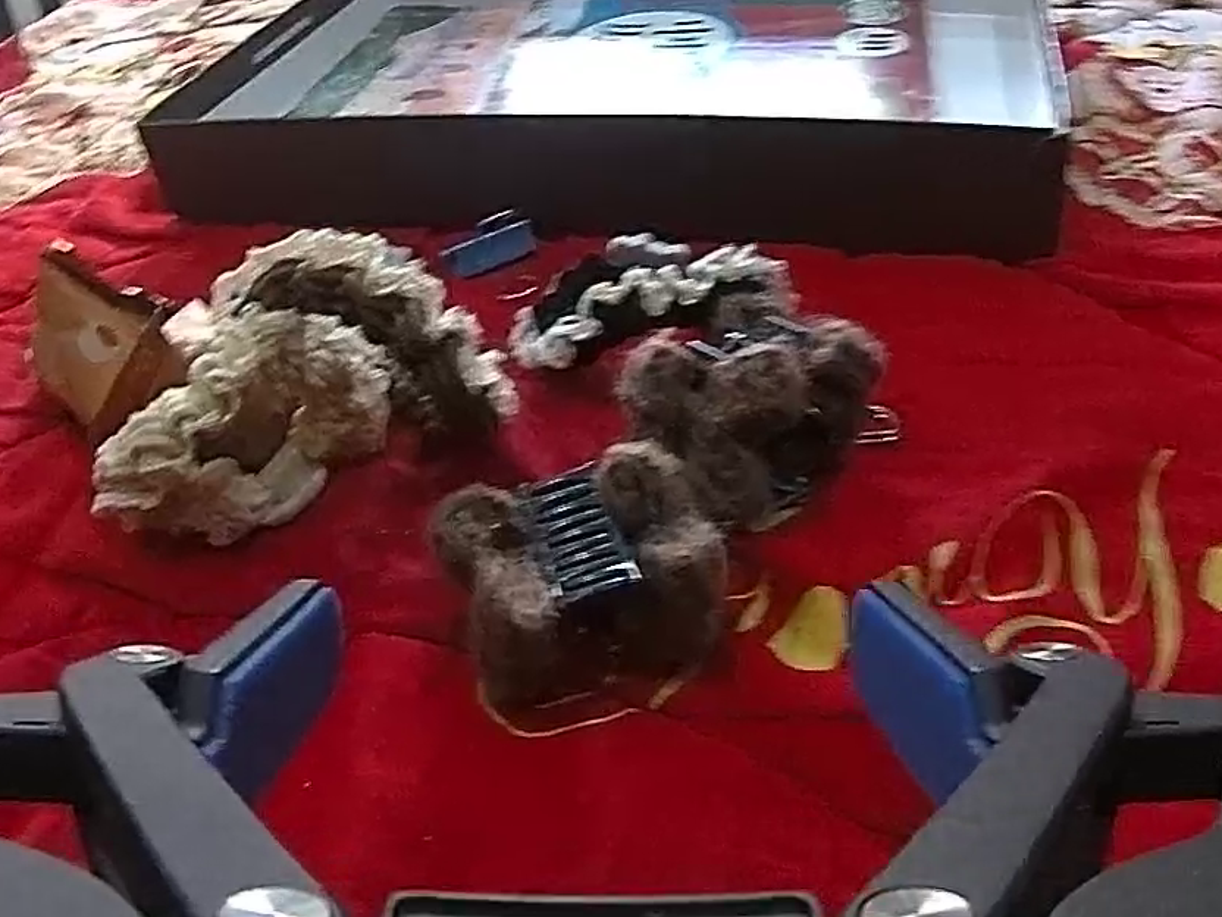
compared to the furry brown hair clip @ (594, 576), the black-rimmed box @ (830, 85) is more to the right in this shot.
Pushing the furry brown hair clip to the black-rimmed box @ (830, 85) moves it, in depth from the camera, farther
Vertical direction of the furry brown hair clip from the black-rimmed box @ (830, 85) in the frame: down
